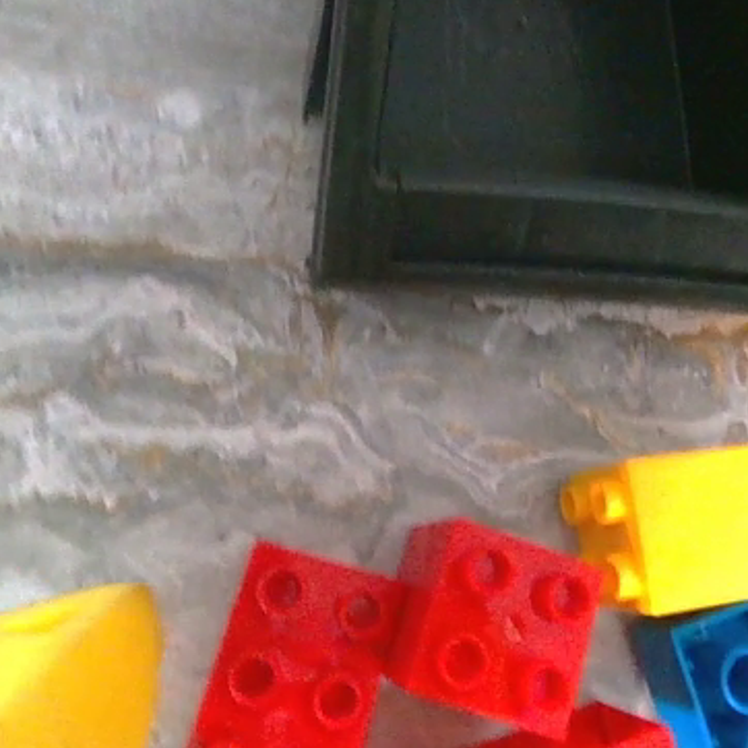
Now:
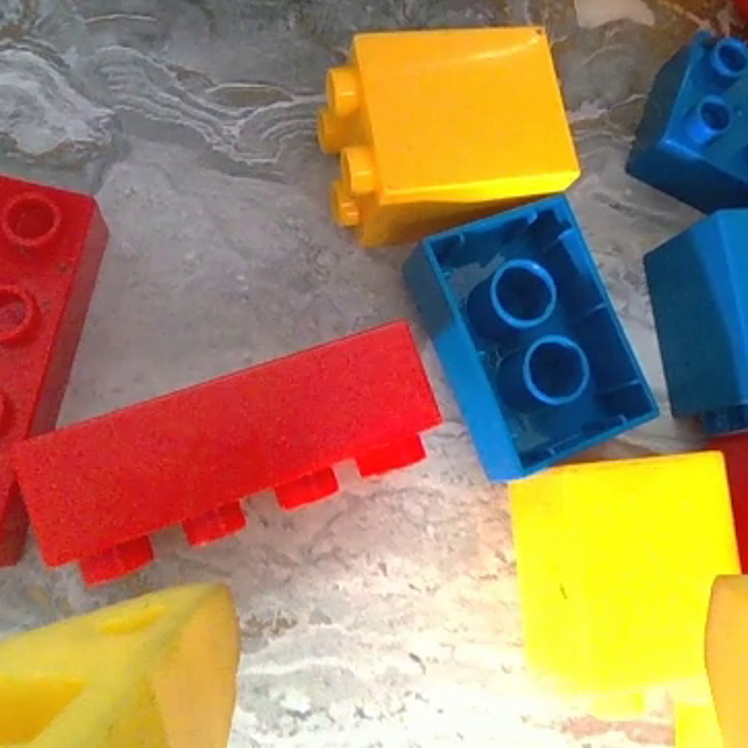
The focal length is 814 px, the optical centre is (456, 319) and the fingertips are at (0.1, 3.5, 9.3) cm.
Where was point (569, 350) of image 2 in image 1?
out of view
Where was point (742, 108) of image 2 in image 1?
out of view
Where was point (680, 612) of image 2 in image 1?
out of view
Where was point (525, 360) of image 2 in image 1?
out of view
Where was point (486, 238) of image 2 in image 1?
[721, 629]
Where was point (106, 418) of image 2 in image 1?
out of view
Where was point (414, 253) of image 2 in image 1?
[656, 634]
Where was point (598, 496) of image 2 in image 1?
out of view
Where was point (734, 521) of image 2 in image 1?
out of view
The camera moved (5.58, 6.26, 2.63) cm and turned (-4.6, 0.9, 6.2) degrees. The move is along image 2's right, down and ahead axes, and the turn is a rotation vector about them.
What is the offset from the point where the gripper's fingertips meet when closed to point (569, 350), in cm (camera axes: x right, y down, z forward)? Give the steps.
In image 1: out of view, so can't triangulate
Estimated depth ≈ 15.6 cm
Right of the camera = (x − centre x) × depth / focal length = (569 − 456) × 15.6 / 814 = 2.2 cm
Down from the camera = (y − centre y) × depth / focal length = (350 − 319) × 15.6 / 814 = 0.6 cm
Offset = (right, down, depth) − fingertips = (2.2, 0.6, 15.6) − (0.1, 3.5, 9.3) = (2.1, -2.9, 6.3) cm
Between the fingers? no
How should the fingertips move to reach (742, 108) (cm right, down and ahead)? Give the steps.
In image 1: out of view, so can't triangulate
Estimated depth ≈ 18.3 cm
Right of the camera = (x − centre x) × depth / focal length = (742 − 456) × 18.3 / 814 = 6.4 cm
Down from the camera = (y − centre y) × depth / focal length = (108 − 319) × 18.3 / 814 = -4.7 cm
Offset = (right, down, depth) − fingertips = (6.4, -4.7, 18.3) − (0.1, 3.5, 9.3) = (6.3, -8.2, 9.0) cm
Between the fingers? no
